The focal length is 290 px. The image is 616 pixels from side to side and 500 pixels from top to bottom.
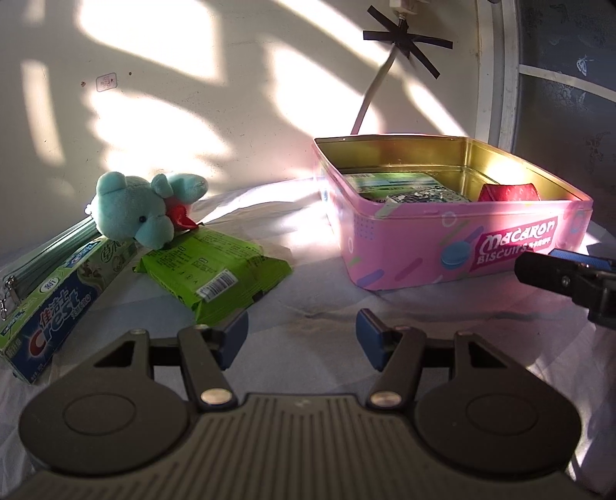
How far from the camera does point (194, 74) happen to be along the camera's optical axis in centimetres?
34.6

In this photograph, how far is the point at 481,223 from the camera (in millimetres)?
190

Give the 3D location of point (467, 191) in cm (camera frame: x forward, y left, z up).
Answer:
(47.4, -31.9, 10.8)

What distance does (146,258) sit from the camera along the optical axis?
23.8 cm

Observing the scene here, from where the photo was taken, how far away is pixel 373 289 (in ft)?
0.71

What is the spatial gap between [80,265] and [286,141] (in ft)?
1.18

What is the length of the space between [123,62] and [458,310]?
0.50 meters

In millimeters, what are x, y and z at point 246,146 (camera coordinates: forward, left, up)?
(435, 86, 162)

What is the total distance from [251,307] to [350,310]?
2.94 inches

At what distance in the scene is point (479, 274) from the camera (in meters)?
0.22

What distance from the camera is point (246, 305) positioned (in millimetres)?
212

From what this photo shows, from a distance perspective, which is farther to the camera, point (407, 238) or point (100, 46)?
point (100, 46)

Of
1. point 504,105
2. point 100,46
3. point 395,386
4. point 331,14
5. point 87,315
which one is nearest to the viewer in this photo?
point 395,386

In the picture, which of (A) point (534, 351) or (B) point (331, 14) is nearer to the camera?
(A) point (534, 351)

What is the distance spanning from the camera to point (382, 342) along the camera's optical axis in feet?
0.34

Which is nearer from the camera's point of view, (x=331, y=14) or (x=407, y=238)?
(x=407, y=238)

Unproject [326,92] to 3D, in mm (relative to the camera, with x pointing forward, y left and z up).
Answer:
(430, -44, 260)

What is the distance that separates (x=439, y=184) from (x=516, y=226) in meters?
0.16

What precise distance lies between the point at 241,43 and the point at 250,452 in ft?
1.52

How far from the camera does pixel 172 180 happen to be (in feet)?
0.80

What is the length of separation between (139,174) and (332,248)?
32.5cm

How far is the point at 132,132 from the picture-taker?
0.35m

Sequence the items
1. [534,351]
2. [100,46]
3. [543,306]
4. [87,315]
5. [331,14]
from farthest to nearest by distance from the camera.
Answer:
1. [331,14]
2. [100,46]
3. [87,315]
4. [543,306]
5. [534,351]
